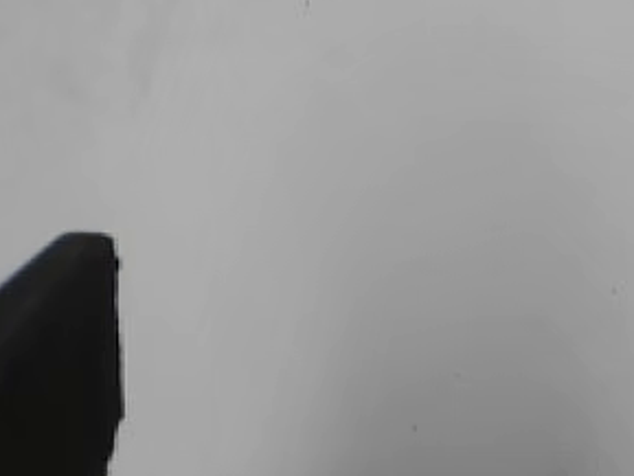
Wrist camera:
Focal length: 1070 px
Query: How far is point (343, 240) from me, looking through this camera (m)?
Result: 0.388m.
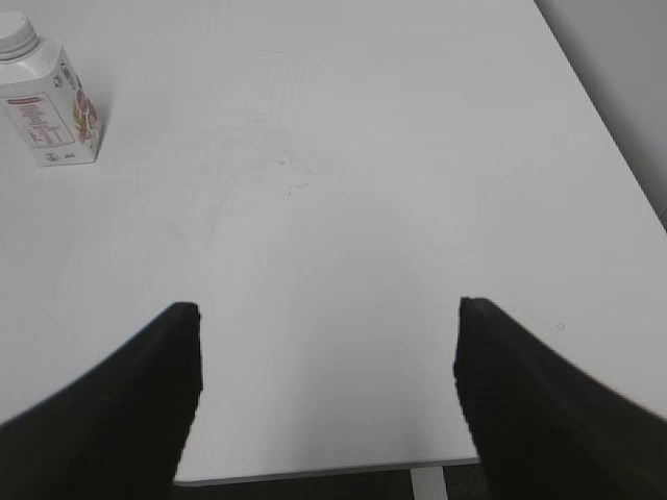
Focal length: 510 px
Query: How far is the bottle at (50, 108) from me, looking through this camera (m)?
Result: 0.413m.
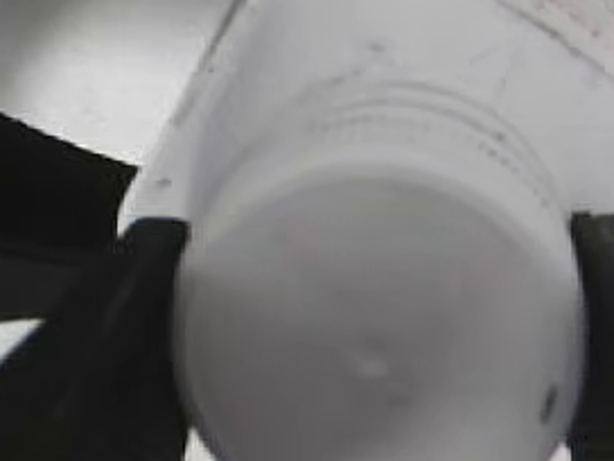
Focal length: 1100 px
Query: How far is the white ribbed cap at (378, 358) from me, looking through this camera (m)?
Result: 0.103m.
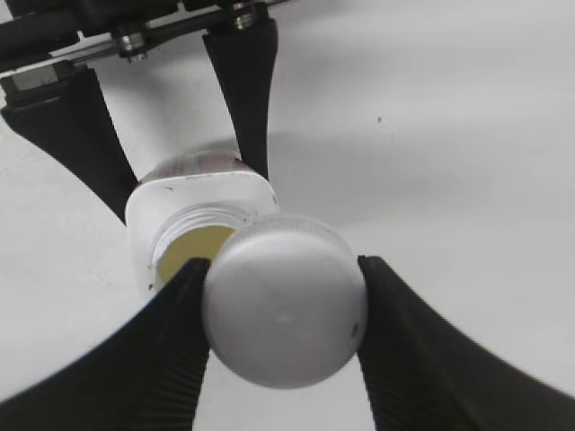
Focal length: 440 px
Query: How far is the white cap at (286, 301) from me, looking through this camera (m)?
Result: 0.105m.
